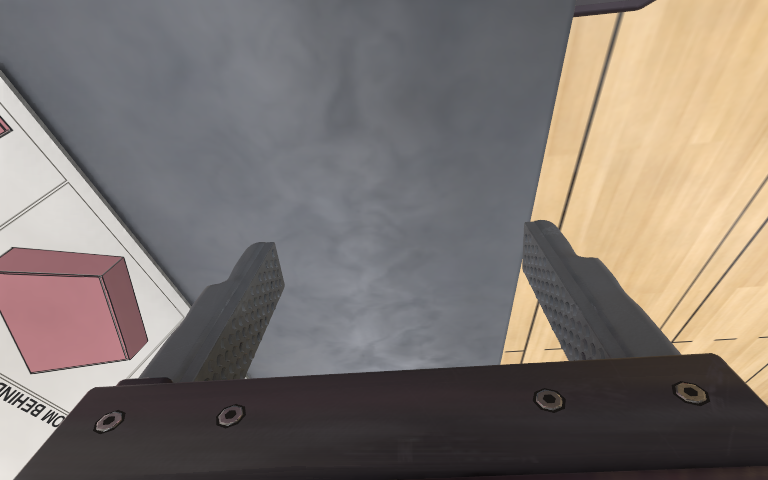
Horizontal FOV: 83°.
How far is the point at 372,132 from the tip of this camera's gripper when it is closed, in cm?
8.5

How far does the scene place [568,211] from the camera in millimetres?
1452

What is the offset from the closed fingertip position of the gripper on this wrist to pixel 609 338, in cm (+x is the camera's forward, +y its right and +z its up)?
(-6.7, 4.4, -1.6)

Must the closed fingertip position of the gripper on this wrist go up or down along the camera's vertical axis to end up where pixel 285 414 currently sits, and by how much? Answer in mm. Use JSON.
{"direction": "down", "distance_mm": 22}

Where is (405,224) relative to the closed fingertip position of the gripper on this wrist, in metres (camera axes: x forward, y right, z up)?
(0.109, 0.008, 0.015)

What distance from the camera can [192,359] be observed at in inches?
4.13

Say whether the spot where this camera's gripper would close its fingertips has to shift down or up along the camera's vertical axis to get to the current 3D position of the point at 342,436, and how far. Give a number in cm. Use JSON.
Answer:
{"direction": "down", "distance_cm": 2.4}

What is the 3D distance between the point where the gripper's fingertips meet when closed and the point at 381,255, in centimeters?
13.1

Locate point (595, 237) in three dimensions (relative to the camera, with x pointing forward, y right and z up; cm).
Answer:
(154.8, 75.1, 0.9)

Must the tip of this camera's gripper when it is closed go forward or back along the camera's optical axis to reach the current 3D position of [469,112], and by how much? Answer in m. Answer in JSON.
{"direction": "forward", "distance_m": 0.051}

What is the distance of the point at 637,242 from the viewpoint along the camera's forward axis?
5.152 ft

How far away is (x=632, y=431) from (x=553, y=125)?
1.27m

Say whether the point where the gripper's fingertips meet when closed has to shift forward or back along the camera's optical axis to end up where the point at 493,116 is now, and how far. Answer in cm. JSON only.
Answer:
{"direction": "forward", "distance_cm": 5.2}

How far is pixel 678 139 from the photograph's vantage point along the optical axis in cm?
124.3

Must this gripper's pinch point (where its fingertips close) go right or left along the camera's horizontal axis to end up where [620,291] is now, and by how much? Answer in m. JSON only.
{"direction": "right", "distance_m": 0.055}

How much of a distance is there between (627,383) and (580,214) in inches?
60.24

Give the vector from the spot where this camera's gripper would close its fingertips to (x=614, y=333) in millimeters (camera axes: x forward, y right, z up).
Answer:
(-67, 46, -15)

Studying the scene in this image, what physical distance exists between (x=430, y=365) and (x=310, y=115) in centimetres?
28.2

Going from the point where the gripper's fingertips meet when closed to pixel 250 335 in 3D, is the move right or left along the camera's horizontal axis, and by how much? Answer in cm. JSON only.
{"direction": "left", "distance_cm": 4.6}

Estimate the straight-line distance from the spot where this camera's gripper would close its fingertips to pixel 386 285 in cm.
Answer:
15.8
